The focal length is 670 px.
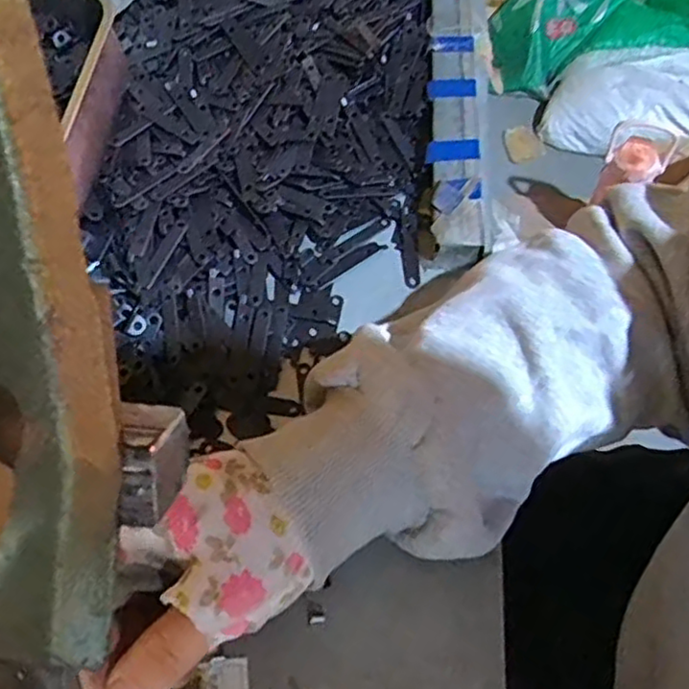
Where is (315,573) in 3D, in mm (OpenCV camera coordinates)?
(-11, 86, 258)

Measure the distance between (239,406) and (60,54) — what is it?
0.248m

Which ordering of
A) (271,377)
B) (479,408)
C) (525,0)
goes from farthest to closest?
1. (525,0)
2. (271,377)
3. (479,408)

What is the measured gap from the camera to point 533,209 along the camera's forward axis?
1.424 m

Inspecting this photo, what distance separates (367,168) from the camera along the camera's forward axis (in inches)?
16.89

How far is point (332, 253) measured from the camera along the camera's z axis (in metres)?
0.404

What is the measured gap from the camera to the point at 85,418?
0.420 ft

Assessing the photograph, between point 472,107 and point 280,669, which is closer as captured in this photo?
point 280,669

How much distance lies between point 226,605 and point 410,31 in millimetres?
405

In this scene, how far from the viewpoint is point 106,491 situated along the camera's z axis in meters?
0.140

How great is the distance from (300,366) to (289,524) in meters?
0.135

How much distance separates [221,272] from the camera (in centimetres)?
39.0

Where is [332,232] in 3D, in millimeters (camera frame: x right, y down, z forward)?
(-7, -69, 409)

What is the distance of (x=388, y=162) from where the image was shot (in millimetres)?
432

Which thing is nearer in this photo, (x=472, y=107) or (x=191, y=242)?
(x=191, y=242)

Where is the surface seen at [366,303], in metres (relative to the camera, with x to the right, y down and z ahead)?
(0.012, -0.024, 0.390)

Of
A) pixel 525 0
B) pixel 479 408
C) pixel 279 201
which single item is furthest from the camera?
pixel 525 0

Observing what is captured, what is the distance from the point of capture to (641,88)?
1.452 meters

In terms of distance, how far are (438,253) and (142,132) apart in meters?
0.207

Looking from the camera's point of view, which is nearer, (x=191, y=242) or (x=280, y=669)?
(x=280, y=669)

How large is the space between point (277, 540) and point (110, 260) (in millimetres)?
216

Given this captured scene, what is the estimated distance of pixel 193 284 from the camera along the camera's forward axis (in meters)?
0.388

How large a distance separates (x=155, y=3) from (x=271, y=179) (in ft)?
0.610
